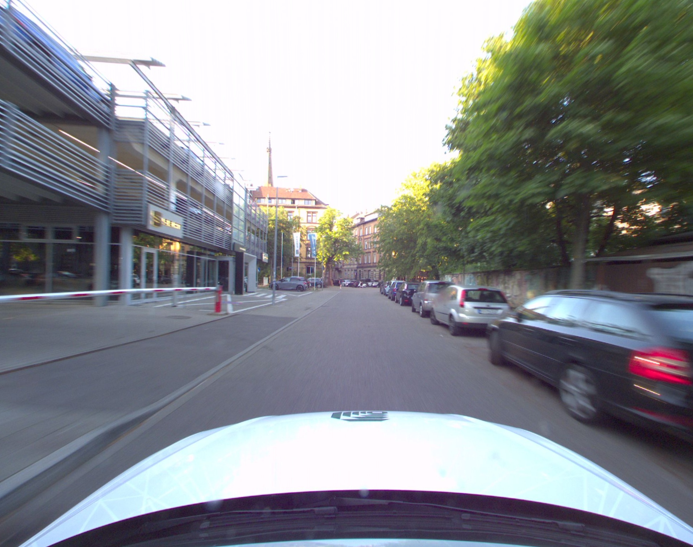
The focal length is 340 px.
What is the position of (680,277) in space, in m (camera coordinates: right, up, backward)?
(7.20, -0.08, -7.26)

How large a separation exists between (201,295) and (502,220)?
18.4 metres

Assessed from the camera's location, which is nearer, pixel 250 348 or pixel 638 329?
pixel 638 329

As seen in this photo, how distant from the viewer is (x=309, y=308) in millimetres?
18700

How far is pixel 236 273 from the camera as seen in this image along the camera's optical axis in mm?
29406

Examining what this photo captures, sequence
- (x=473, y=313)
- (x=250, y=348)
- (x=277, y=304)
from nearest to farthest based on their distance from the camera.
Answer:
(x=250, y=348) → (x=473, y=313) → (x=277, y=304)

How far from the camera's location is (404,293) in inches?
851

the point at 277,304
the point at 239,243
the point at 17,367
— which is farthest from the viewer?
the point at 239,243

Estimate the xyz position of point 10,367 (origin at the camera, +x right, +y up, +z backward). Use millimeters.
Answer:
(-5019, -1384, -5244)

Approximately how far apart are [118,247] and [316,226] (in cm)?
4442

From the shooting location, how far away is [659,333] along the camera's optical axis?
307 centimetres

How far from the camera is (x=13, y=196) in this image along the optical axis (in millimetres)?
13084

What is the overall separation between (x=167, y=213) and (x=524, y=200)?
1435 cm

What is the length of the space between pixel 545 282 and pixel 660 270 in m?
6.04

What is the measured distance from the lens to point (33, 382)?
4.58 metres

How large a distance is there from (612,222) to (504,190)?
10.2 metres

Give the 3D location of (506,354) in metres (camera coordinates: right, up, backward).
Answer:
(2.79, -1.39, -5.90)

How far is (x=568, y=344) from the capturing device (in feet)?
13.2

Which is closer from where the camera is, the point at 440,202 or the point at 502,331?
the point at 502,331

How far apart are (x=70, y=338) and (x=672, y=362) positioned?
10171mm

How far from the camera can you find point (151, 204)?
14697 mm

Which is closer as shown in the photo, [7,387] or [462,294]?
[7,387]

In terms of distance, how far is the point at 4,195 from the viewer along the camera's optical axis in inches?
503
